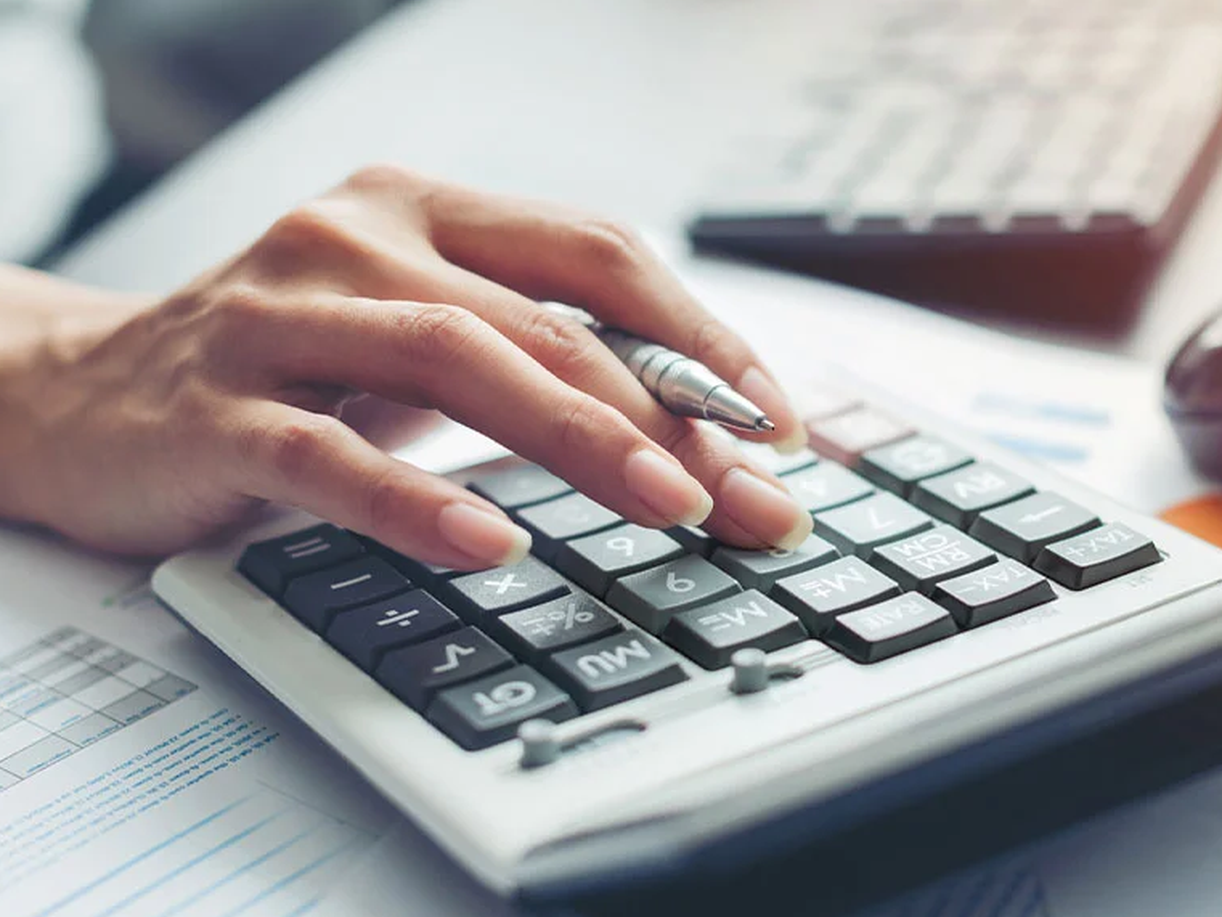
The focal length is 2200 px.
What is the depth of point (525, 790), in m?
0.284
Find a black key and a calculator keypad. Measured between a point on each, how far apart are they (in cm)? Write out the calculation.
Black key: pixel (498, 707), depth ~ 30.0 cm
Calculator keypad: pixel (692, 590), depth ~ 32.7 cm
Difference across the image ~ 2.8 cm
Depth difference = 32.7 - 30.0 = 2.7 cm
Straight-line distance = sqrt(difference across the image**2 + depth difference**2) = sqrt(2.8**2 + 2.7**2) = 3.9 cm
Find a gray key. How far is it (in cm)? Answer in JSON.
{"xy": [668, 591], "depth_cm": 32.7}
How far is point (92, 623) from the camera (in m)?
0.361
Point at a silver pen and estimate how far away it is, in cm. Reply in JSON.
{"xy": [676, 378], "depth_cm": 36.7}
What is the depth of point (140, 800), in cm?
31.8
